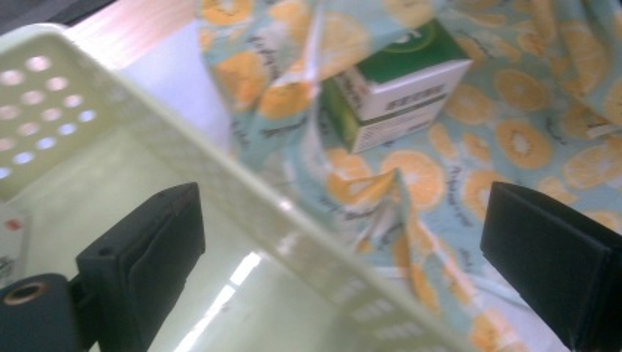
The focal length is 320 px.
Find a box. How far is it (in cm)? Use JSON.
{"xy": [399, 88], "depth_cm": 19.5}
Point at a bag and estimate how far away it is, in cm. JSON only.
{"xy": [514, 138], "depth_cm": 27.0}
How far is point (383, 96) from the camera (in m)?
0.20
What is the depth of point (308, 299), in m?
0.20
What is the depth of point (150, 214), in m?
0.07
